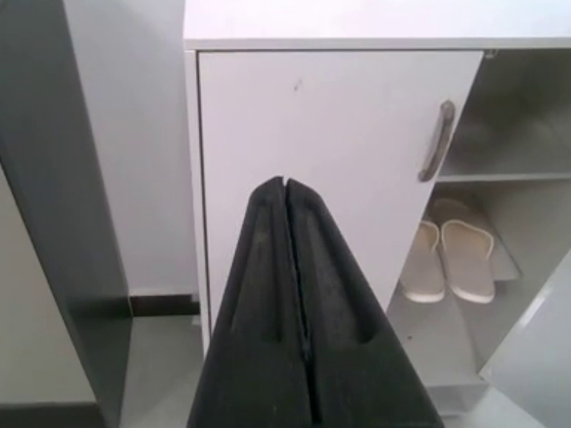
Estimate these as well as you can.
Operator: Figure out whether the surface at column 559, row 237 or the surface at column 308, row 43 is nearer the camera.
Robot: the surface at column 308, row 43
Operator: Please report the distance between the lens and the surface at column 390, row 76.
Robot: 15.0 inches
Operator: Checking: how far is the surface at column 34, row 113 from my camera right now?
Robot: 17.6 inches
